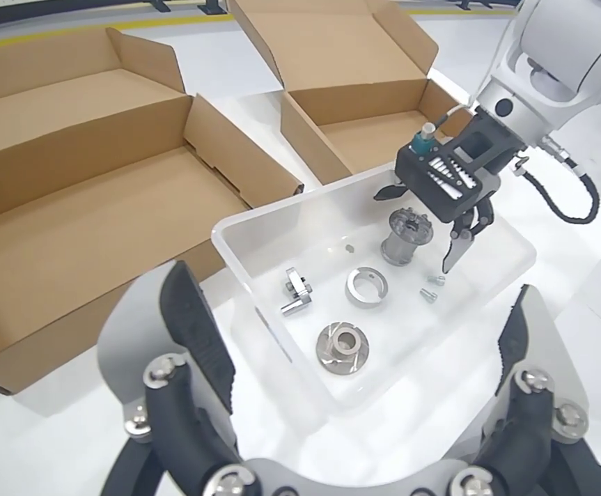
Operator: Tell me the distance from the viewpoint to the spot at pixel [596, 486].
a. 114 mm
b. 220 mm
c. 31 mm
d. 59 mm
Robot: d.
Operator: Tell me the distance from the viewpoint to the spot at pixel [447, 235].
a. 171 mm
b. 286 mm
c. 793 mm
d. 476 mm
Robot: d.
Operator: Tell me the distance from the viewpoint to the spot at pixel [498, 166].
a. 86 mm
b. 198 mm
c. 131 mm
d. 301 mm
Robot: d.
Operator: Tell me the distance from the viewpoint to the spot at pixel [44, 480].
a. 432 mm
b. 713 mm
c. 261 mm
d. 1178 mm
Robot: c.
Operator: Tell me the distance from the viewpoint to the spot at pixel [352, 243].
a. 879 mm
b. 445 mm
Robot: b.
